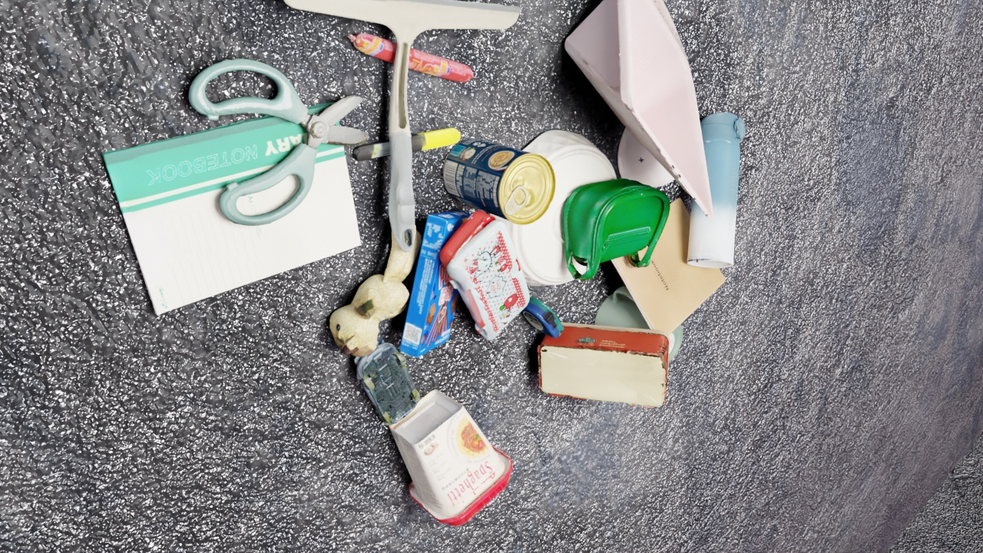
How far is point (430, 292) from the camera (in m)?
0.778
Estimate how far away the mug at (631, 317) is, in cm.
101.7
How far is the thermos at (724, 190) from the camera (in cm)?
101.2
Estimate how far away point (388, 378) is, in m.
0.793
